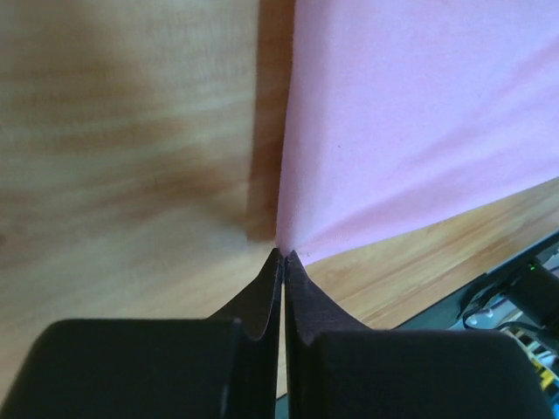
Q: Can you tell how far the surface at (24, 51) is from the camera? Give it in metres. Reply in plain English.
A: Maybe 0.072 m.
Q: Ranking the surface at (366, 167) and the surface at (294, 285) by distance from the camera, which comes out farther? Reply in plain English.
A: Probably the surface at (366, 167).
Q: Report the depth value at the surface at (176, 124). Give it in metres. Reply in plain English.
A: Roughly 0.099 m.
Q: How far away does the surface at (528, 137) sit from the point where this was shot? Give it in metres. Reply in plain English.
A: About 0.200 m.
